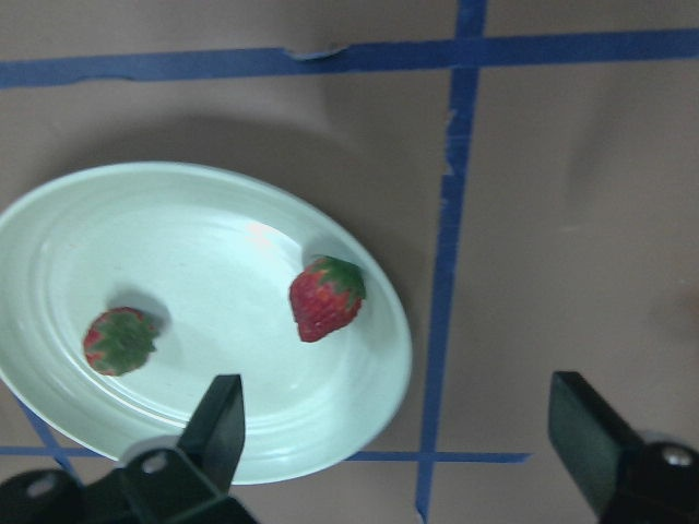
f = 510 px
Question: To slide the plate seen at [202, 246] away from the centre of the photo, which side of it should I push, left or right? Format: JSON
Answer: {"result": "right"}

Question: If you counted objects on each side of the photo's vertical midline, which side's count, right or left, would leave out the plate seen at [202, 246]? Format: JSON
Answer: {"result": "right"}

